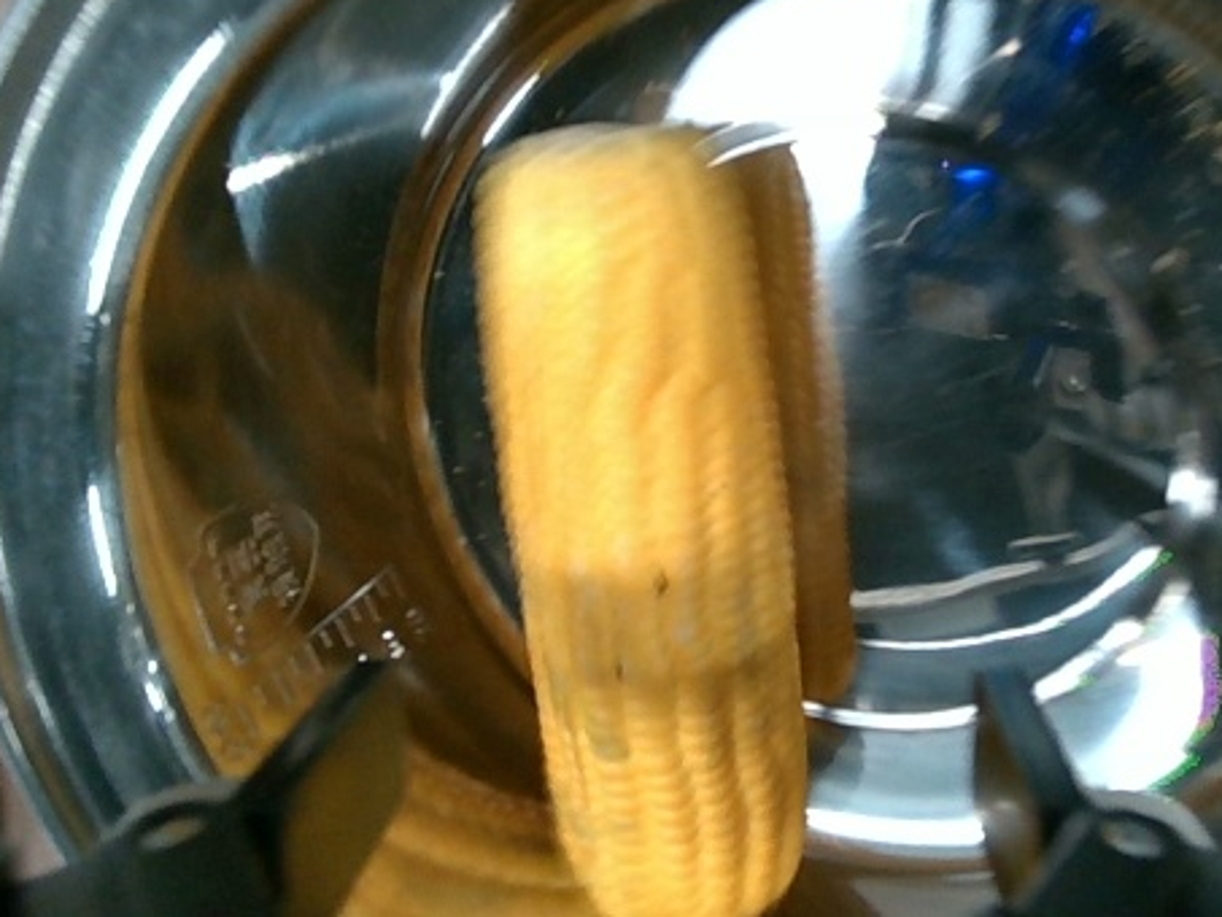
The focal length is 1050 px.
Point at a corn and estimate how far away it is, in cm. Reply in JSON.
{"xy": [616, 260], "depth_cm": 13.5}
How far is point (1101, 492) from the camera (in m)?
0.23
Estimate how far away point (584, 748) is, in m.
0.15
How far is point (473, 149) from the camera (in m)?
0.21
